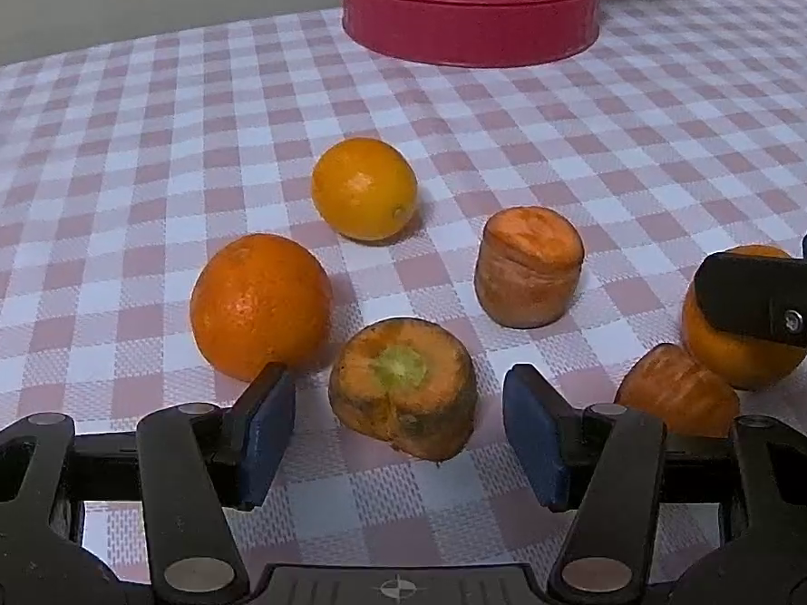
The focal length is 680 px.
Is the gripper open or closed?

The gripper is open.

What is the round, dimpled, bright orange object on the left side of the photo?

It appears to be an orange or a similar citrus fruit.

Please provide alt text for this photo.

A robotic gripper is positioned over a checked tablecloth on which citrus fruits and pieces of carrot are arranged.

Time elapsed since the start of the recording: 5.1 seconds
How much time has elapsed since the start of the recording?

The elapsed time since the start of the recording is 5.1 seconds.

In the real world, how wide is the carrot stub at (403, 388)? Use millimeters. Just the number.

35

